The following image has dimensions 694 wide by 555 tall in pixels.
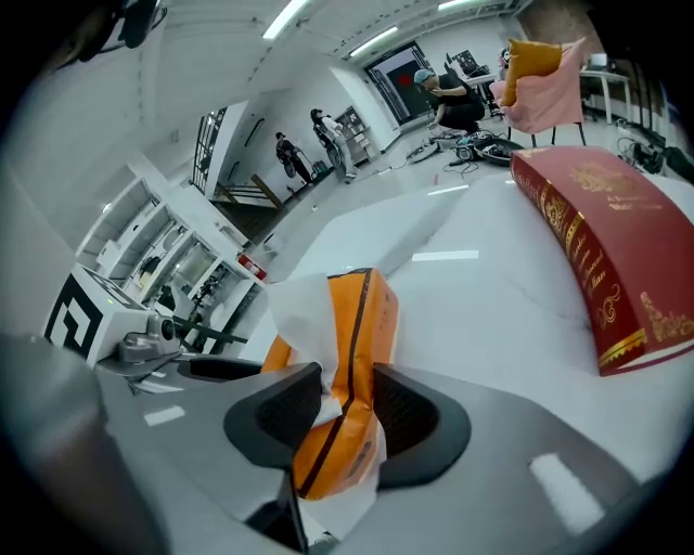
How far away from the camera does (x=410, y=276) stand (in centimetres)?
18.7

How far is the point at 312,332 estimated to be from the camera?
0.335ft

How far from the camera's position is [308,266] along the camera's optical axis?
0.362 metres

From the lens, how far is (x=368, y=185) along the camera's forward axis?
2.031m

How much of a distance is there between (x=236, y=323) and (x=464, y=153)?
2891 millimetres

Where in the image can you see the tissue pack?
(352, 337)

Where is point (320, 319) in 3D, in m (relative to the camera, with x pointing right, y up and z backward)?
(-0.017, -0.022, -0.103)

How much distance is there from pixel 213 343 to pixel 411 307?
6.535 feet

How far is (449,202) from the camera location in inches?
8.90

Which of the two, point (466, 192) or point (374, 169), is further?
point (374, 169)

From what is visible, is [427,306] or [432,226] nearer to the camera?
[427,306]

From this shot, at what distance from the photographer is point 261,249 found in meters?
2.319

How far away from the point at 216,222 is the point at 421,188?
417.8 cm

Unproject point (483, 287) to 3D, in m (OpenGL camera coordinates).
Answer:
(0.128, -0.003, -0.129)

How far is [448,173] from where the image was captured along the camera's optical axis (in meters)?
1.106

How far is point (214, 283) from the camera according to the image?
3.058 m

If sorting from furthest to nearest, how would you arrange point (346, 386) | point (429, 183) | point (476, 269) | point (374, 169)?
point (374, 169) > point (429, 183) > point (476, 269) > point (346, 386)

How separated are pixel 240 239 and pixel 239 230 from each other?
21.9 centimetres
